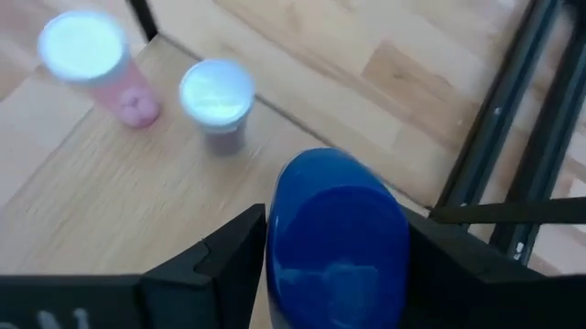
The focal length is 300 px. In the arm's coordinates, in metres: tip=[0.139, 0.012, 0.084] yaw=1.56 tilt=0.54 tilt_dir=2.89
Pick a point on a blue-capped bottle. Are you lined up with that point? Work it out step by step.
Blue-capped bottle: at (338, 239)
Spot straight below the gripper: (326, 216)
Offset right in the picture ~ -0.005 m, after correcting for the viewing angle (in raw pixels, the point is right of the landing spot)
Offset up in the picture ~ -0.006 m
Picture right, in the arm's axes = (cos(yaw), sin(yaw)) = (cos(1.56), sin(1.56)) = (0.011, 1.000)
Picture up, in the arm's axes = (-sin(yaw), cos(yaw)) = (-1.000, 0.011)
Move = offset right * picture right + offset up * picture up = -0.005 * (0.011, 1.000) + (-0.006) * (-1.000, 0.011) = (0.006, -0.005) m
New position = tip + move = (0.139, 0.012) + (0.006, -0.005) = (0.145, 0.007) m
Length of the move = sqrt(0.006**2 + (-0.005)**2) = 0.008 m
Lined up (within 0.02 m)? 0.008 < 0.02, so yes
